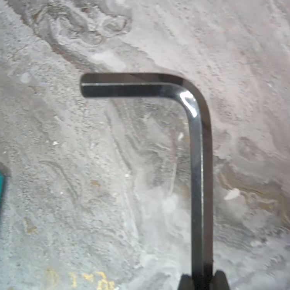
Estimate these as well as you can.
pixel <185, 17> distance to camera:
0.244 metres.
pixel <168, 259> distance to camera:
0.202 metres.
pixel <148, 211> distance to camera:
0.214 metres.
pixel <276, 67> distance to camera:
0.210 metres.
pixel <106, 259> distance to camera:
0.215 metres.
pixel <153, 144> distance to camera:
0.225 metres.
